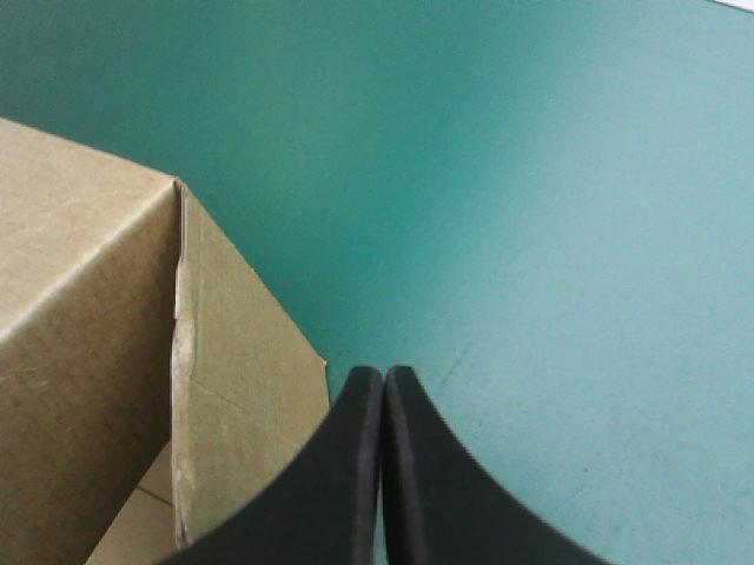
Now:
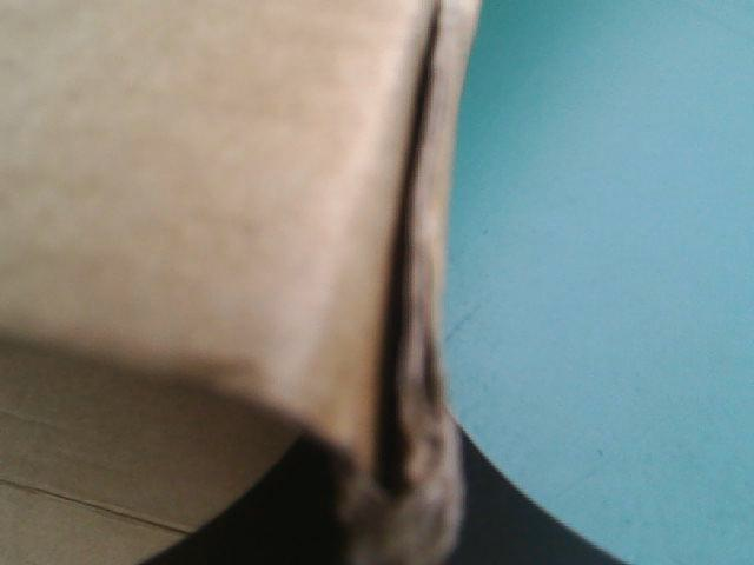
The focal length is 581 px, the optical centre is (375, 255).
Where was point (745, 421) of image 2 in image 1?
[717, 427]
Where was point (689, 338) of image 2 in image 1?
[659, 355]
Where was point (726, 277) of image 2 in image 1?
[690, 294]
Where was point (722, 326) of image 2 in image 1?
[690, 341]
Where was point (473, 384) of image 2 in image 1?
[468, 421]
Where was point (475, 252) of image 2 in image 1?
[460, 302]
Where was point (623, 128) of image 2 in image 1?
[584, 168]
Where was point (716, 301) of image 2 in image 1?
[682, 318]
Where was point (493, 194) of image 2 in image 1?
[471, 247]
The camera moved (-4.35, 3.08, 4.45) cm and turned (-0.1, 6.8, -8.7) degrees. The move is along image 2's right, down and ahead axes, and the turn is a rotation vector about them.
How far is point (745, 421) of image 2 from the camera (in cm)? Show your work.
Match in image 1: (717, 427)
Lens distortion: small
Corrected for the turn = (717, 427) rotated by (0.1, -6.8, 8.7) degrees = (603, 458)
Disparity in x = 603 − 745 = -142 px
Pixels from centre = 603 − 375 = 228 px
Depth = (focal length × move right − pixels from centre × move ahead) ÷ disparity = (581 × (-4.35) − 228 × 4.45) ÷ (-142) = (-2527.35 − 1014.6) ÷ (-142) = -3541.95 ÷ (-142) = 24.9 cm
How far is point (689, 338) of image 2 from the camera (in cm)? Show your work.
Match in image 1: (659, 355)
Lens distortion: small
Corrected for the turn = (659, 355) rotated by (0.1, -6.8, 8.7) degrees = (561, 384)
Disparity in x = 561 − 689 = -128 px
Pixels from centre = 561 − 375 = 186 px
Depth = (focal length × move right − pixels from centre × move ahead) ÷ disparity = (581 × (-4.35) − 186 × 4.45) ÷ (-128) = (-2527.35 − 827.7) ÷ (-128) = -3355.05 ÷ (-128) = 26.2 cm
